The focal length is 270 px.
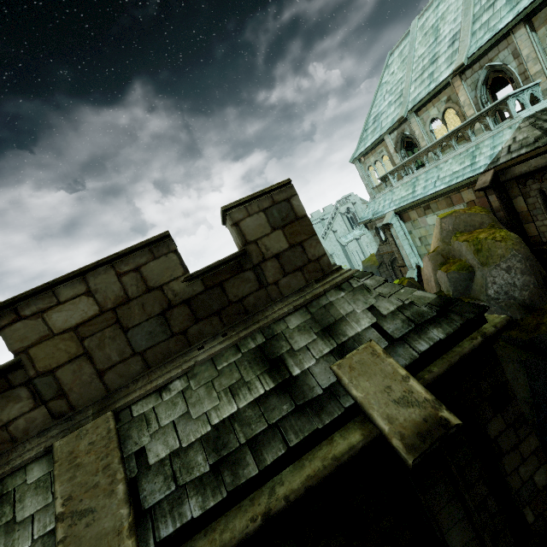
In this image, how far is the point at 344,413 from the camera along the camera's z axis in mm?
3682

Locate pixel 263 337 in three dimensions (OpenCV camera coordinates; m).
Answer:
(-0.16, 1.03, 4.43)

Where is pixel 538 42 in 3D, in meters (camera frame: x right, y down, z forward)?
(11.66, -10.19, 12.05)

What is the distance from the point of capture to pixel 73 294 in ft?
13.4

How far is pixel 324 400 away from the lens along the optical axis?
3762mm

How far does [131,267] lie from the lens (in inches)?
169

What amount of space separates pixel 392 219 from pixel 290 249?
1676 centimetres

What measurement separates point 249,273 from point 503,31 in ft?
57.8

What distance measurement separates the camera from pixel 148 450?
3631 mm

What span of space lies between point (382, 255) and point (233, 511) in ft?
86.4

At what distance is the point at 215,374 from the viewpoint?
4.14 meters

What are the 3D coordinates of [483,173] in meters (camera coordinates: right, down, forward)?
(10.02, -4.80, 13.06)

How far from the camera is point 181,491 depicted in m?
3.30

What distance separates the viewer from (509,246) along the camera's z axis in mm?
10727

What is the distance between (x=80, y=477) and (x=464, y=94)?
21.7 metres

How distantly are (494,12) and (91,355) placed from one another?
21.6 m

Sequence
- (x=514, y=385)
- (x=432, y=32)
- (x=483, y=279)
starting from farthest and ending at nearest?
(x=432, y=32) > (x=483, y=279) > (x=514, y=385)

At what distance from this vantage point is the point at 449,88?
52.4 ft

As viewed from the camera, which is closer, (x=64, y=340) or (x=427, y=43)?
(x=64, y=340)

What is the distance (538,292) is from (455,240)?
12.1 ft

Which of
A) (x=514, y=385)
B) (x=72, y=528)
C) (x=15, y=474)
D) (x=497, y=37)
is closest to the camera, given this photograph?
(x=72, y=528)

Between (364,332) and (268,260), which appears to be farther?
(268,260)

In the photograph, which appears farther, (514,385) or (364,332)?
(514,385)
